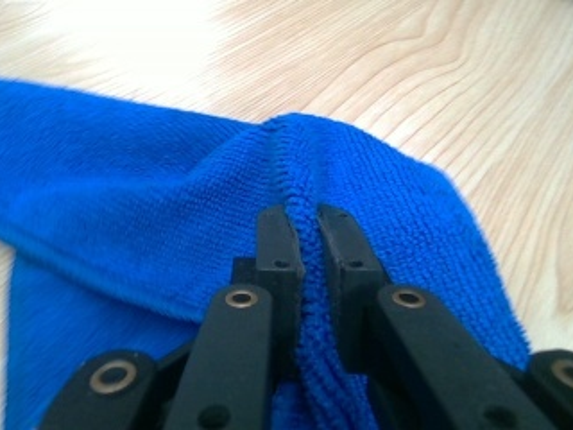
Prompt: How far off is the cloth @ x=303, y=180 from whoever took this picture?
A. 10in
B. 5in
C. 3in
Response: B.

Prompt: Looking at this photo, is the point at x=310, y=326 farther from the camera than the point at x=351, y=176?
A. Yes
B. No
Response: B.

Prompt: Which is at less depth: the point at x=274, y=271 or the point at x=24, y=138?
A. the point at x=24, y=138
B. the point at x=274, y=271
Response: B.

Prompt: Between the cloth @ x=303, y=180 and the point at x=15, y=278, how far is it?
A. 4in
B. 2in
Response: A.

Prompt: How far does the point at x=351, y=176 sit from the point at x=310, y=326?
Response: 3in

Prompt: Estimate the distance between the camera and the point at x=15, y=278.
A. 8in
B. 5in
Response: B.

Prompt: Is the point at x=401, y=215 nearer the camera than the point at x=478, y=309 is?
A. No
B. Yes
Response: A.

